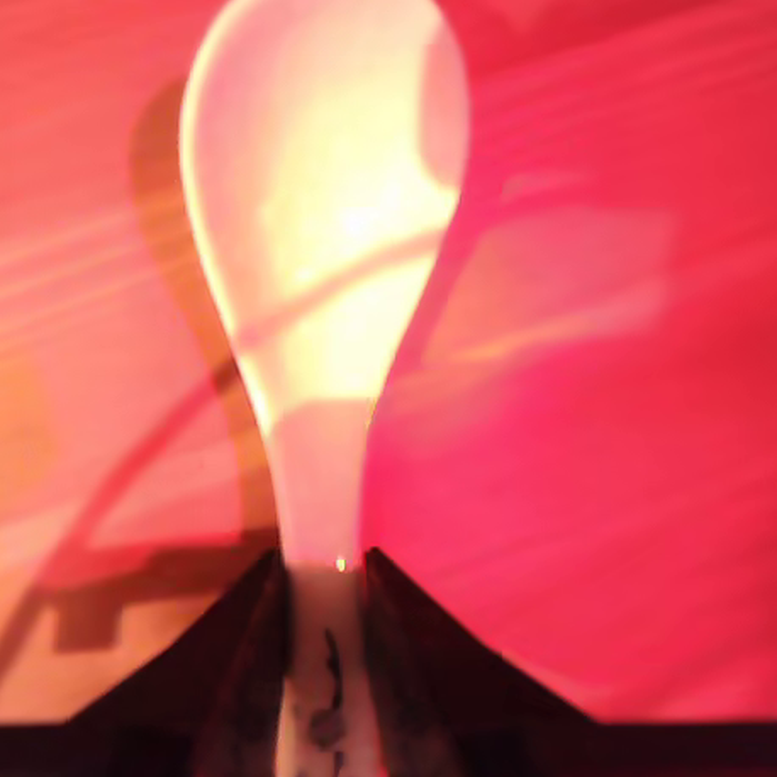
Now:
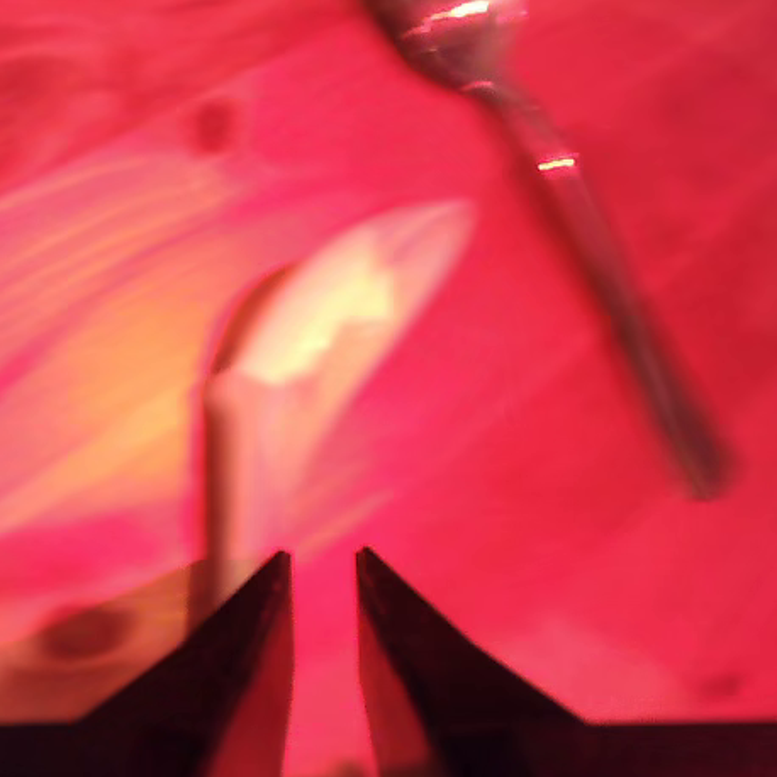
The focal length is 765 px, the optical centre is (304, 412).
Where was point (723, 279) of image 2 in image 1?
out of view
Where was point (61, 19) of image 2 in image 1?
out of view
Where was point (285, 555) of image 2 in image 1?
on the gripper
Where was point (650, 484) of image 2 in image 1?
out of view
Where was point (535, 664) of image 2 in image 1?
out of view
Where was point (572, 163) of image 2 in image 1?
out of view
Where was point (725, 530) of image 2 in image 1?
out of view
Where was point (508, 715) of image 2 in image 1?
on the gripper
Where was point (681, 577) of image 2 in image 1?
out of view
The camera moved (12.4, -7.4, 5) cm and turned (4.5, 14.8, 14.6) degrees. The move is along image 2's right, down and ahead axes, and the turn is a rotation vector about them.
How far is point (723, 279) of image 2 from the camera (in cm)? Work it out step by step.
In image 1: out of view, so can't triangulate
Depth ≈ 22.4 cm
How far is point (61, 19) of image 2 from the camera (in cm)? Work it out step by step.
In image 1: out of view, so can't triangulate
Depth ≈ 15.6 cm
